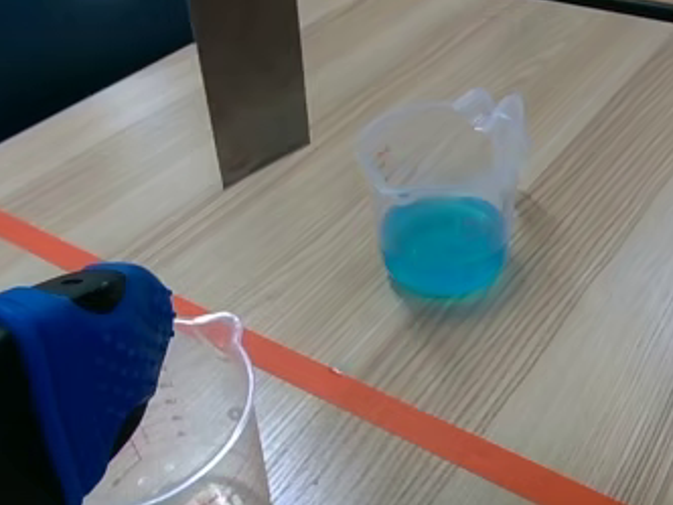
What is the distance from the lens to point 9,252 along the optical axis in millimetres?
552

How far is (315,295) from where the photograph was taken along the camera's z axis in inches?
18.85

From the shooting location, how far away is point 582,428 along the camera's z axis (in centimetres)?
37.4

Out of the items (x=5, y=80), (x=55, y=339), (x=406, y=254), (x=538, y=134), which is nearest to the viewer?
(x=55, y=339)

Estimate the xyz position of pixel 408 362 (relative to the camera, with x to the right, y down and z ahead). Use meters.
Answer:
(0.039, 0.059, 0.426)

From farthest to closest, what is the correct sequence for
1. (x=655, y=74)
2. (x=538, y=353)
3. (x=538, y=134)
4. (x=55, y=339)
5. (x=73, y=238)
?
1. (x=655, y=74)
2. (x=538, y=134)
3. (x=73, y=238)
4. (x=538, y=353)
5. (x=55, y=339)

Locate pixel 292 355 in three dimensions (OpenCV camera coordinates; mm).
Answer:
(-23, 57, 440)

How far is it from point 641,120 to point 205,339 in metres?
0.41

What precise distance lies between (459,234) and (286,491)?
0.527 feet

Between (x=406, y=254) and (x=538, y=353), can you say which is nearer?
(x=538, y=353)

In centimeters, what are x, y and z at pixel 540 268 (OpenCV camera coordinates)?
(12.3, 1.0, 47.2)

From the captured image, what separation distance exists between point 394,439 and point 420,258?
0.11 m

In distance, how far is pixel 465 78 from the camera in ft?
2.24

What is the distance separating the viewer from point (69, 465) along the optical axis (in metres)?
0.10

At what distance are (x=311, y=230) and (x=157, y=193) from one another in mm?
128

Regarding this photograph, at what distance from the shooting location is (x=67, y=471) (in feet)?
0.32

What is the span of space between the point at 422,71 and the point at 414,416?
0.39 m

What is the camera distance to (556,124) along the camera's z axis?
60.4cm

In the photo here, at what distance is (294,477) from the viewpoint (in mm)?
377

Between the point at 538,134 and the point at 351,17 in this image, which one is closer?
the point at 538,134

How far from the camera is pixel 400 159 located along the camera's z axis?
0.48 metres

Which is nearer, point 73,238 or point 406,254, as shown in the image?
point 406,254

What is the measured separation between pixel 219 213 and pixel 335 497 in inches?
9.98
